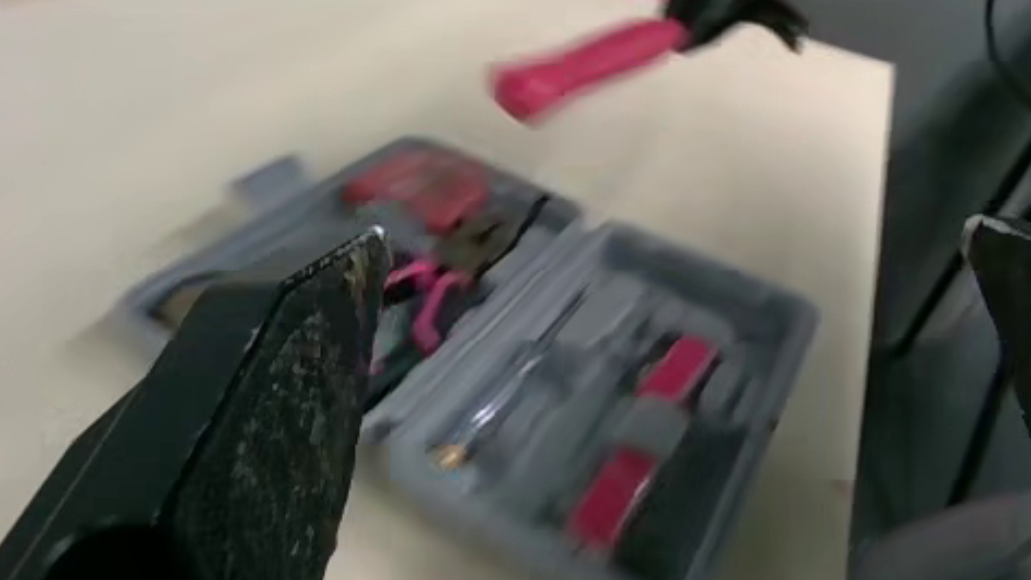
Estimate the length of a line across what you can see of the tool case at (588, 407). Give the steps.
Real size ≈ 12.5 cm
Endpoints: (442, 346), (754, 477)
Size in pixels = √((754 − 442)² + (477 − 346)²) = 338 px
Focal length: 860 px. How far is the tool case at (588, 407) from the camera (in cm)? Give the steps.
Distance from the camera = focal length × real size ÷ size in pixels = 860 × 12.5 ÷ 338 = 31.8 cm
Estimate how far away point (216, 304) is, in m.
0.072
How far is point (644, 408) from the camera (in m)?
0.322
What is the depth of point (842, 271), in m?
0.463
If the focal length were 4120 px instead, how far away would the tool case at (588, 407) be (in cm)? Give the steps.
Distance from the camera = focal length × real size ÷ size in pixels = 4120 × 12.5 ÷ 338 = 152.4 cm
